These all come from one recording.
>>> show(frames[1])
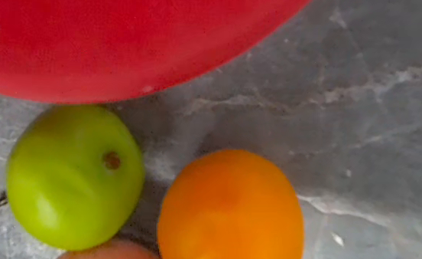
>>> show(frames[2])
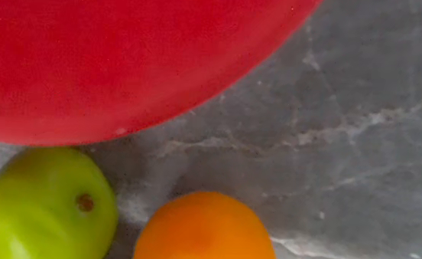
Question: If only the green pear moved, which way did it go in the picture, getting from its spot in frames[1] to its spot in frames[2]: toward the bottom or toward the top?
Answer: toward the bottom

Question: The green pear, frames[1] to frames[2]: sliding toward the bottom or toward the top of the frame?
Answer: toward the bottom

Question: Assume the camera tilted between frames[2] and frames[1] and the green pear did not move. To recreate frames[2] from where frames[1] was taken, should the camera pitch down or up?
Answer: up

